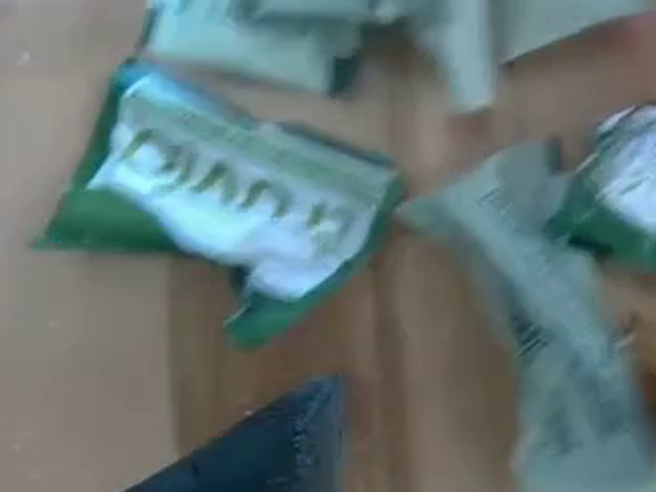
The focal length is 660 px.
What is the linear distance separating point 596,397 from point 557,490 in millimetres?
17

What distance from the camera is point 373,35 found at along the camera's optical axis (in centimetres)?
11.4

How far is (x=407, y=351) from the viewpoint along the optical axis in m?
0.111

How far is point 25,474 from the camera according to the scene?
12.7cm

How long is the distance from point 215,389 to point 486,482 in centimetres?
5.0

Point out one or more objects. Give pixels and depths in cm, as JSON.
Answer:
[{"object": "twisted strip", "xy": [555, 353], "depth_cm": 10.0}]

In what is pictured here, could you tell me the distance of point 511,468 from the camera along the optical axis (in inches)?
4.18

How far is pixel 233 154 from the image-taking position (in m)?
0.116

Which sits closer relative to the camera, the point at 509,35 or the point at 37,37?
the point at 509,35

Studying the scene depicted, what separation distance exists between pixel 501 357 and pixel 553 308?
0.53 inches

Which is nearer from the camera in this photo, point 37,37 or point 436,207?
point 436,207

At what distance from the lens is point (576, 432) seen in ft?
0.326

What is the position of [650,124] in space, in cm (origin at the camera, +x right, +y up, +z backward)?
(5.0, 1.9, -9.7)

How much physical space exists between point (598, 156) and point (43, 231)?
96 millimetres

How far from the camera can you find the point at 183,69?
11.8 centimetres

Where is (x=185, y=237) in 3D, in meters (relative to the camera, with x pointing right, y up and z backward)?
(-0.023, 0.001, -0.117)

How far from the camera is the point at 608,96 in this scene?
0.346ft
